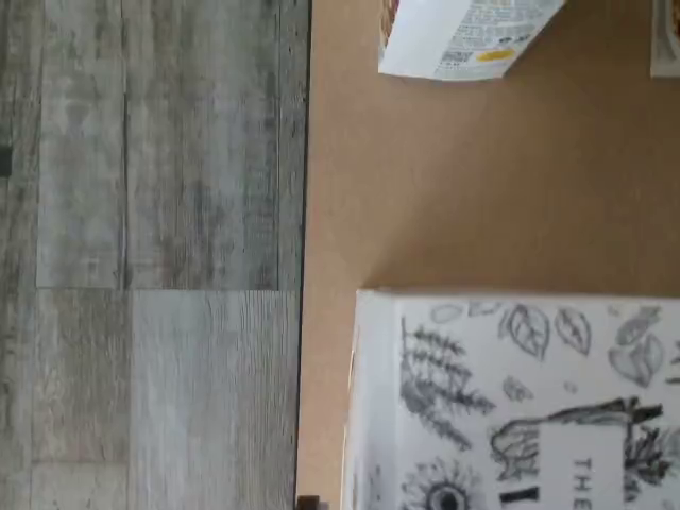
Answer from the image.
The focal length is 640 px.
**For this image, determine the depth of pixel [189, 85]. In centimetres, please. A rough figure will do. Return JSON.**
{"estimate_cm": 37}

**Work out which of pixel [427, 466] and pixel [323, 160] is closer to the camera. Return JSON.**
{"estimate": "pixel [427, 466]"}

**Which is closer: pixel [480, 431], pixel [154, 424]? Return JSON.**
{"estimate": "pixel [480, 431]"}

**farther from camera: pixel [315, 281] or pixel [172, 146]? Return JSON.**
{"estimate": "pixel [172, 146]"}

**Distance from pixel [427, 466] to pixel [154, 424]? In centimetres, please. A rough figure will do. Return JSON.**
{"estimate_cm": 28}

**Estimate how far pixel [315, 281] lies from pixel [172, 146] in the physical scene. In centimetres, please. A rough figure will do. Return JSON.**
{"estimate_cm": 14}

**Give an estimate of the distance between pixel [189, 85] and pixel [480, 431]. In centimetres, please. A rough figure will do. Return JSON.**
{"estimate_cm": 31}

